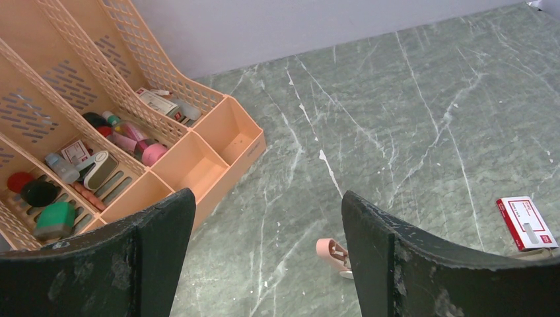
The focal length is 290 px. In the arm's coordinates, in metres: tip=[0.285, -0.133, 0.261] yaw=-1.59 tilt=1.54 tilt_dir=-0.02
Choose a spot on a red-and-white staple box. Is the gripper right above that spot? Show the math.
Red-and-white staple box: at (527, 224)
Where the gripper would land: (290, 299)
Gap right in the picture ~ 0.305 m
Gap up in the picture ~ 0.080 m
Picture right, in the arm's axes = (cos(yaw), sin(yaw)) = (cos(-1.59), sin(-1.59)) = (-0.019, -1.000)
Picture up, in the arm's axes = (-sin(yaw), cos(yaw)) = (1.000, -0.019)
Move = gap right * picture right + gap up * picture up = 0.305 * (-0.019, -1.000) + 0.080 * (1.000, -0.019) = (0.074, -0.307) m
Goal = tip + move = (0.285, -0.133) + (0.074, -0.307) = (0.359, -0.440) m
Distance to move = sqrt(0.074**2 + (-0.307)**2) = 0.316 m
Lined up (within 0.02 m)? 0.316 >= 0.02, so no
